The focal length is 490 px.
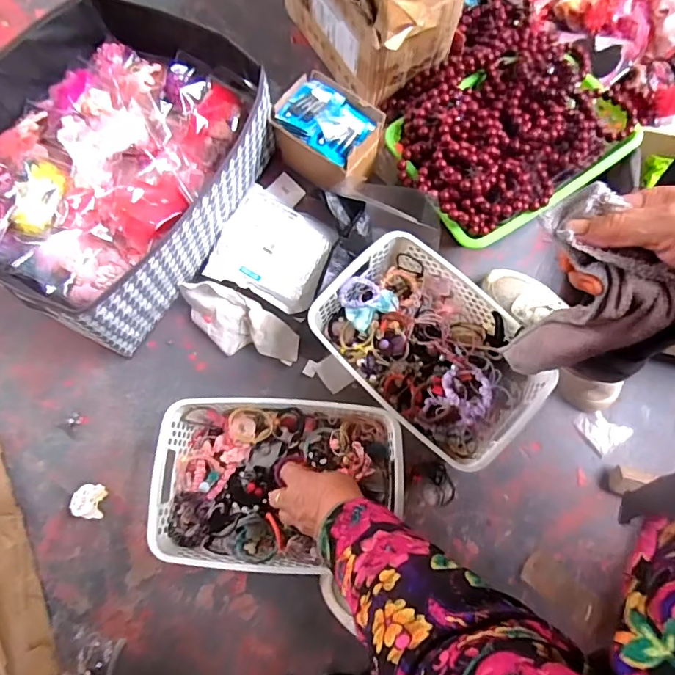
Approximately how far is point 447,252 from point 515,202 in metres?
0.133

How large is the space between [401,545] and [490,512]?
34.2 cm

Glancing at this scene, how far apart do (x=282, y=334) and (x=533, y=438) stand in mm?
396

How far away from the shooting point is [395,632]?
0.956ft

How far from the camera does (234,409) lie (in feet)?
2.145

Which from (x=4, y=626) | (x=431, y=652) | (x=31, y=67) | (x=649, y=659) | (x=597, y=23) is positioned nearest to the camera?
(x=649, y=659)

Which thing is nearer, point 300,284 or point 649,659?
point 649,659

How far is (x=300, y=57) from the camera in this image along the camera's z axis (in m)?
0.893

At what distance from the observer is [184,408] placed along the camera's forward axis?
0.622 m

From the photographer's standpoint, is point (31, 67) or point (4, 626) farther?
point (31, 67)

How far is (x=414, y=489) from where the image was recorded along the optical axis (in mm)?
675

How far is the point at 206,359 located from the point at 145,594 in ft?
1.054

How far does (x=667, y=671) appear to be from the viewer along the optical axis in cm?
18.4

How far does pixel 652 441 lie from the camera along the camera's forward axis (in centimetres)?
68.9

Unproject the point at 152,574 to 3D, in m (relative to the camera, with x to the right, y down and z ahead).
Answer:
(-0.247, 0.317, 0.653)

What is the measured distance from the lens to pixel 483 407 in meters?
0.609

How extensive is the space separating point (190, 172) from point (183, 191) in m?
0.036

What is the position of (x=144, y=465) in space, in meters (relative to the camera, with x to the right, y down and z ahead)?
(-0.273, 0.181, 0.690)

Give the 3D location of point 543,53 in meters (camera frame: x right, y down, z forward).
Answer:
(0.307, -0.423, 0.728)

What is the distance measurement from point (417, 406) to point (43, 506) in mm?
533

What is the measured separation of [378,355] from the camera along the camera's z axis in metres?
0.666

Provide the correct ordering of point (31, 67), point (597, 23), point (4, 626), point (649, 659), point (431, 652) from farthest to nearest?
point (597, 23), point (31, 67), point (4, 626), point (431, 652), point (649, 659)

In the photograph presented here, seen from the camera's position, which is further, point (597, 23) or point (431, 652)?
point (597, 23)
